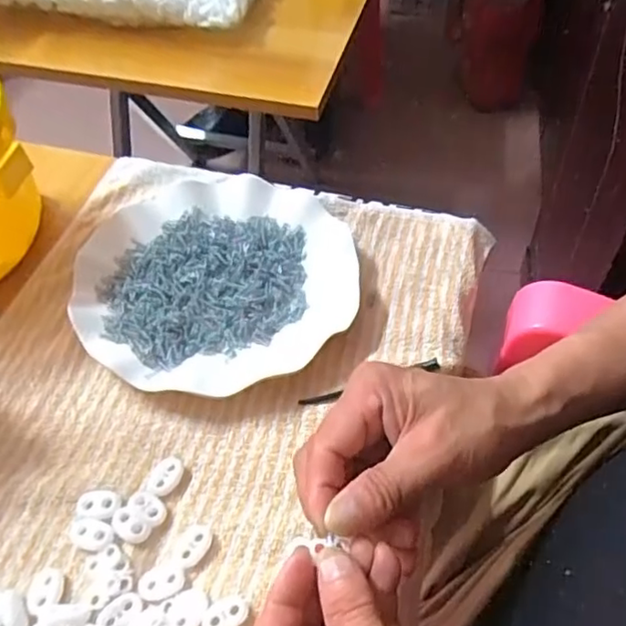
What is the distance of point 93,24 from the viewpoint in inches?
26.37

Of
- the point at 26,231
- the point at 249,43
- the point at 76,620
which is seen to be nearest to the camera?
the point at 76,620

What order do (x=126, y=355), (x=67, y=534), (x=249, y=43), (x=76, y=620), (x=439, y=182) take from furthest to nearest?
1. (x=439, y=182)
2. (x=249, y=43)
3. (x=126, y=355)
4. (x=67, y=534)
5. (x=76, y=620)

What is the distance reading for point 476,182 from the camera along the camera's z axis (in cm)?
142.9

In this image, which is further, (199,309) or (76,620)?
(199,309)

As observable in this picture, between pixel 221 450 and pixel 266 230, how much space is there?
168 millimetres

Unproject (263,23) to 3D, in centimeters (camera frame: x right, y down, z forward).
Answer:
(-4.8, -30.5, 67.4)

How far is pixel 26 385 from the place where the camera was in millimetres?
403

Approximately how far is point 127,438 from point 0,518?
75 mm

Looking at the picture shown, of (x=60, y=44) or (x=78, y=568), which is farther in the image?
(x=60, y=44)

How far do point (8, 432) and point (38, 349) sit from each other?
0.061 metres

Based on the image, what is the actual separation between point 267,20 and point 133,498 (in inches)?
21.14

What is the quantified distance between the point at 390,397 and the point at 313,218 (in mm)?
199

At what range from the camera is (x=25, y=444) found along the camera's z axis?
0.376 metres

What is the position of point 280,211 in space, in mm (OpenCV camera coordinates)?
(-21, -74, 460)

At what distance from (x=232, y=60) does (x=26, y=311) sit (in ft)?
1.090

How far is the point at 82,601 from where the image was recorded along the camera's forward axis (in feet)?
1.031

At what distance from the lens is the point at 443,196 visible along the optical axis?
1.462 m

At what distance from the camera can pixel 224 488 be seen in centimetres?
34.8

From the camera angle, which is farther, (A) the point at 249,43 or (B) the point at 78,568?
(A) the point at 249,43

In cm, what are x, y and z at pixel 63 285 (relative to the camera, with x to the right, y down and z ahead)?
(-17.0, -1.8, 45.0)

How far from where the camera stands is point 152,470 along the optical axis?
13.92 inches

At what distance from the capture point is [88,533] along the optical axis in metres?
0.334
